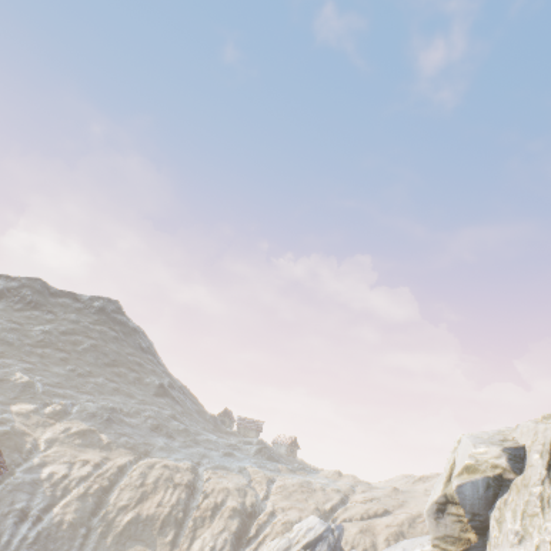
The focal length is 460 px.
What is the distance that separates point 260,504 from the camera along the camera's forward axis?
58.3m

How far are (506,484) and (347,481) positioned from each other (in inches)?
2079

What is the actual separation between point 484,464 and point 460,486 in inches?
87.8

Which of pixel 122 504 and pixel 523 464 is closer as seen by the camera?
pixel 523 464

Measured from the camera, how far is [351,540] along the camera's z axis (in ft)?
155

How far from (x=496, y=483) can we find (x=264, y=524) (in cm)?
3052

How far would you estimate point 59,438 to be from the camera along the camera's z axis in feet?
199

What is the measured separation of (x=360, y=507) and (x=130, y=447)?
109ft

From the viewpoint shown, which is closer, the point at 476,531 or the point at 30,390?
the point at 476,531

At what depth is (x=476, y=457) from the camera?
3109cm

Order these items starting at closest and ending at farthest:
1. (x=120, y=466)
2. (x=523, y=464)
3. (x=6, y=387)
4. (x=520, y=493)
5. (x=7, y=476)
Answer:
(x=520, y=493), (x=523, y=464), (x=7, y=476), (x=120, y=466), (x=6, y=387)

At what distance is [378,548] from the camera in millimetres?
46264

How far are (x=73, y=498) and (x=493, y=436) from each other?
41.6 meters

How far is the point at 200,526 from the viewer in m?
48.6

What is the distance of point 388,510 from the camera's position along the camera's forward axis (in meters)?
57.7

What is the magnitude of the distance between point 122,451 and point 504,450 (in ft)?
170

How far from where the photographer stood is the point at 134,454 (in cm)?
6370

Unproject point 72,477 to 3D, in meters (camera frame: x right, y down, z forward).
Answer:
(-23.70, 23.61, 51.44)

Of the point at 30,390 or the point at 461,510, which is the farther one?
the point at 30,390

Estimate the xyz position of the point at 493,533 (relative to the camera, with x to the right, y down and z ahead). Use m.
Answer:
(12.76, 15.28, 26.92)

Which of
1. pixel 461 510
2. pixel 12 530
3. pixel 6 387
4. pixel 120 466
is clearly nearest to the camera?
pixel 461 510

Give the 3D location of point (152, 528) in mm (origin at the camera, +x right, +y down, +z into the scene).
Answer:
(-13046, 26746, 46664)

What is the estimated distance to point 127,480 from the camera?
54.0 metres
